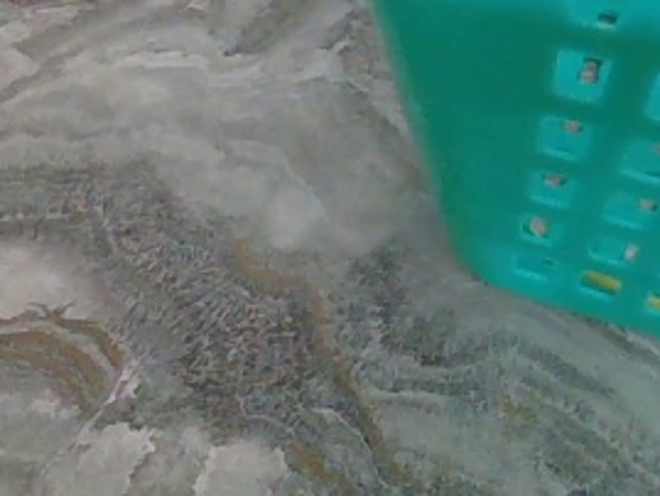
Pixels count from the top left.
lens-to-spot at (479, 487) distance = 15.8 cm
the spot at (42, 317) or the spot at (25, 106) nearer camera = the spot at (42, 317)
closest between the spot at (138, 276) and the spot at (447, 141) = the spot at (447, 141)
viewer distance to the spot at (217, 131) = 20.6 cm
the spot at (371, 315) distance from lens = 17.8 cm
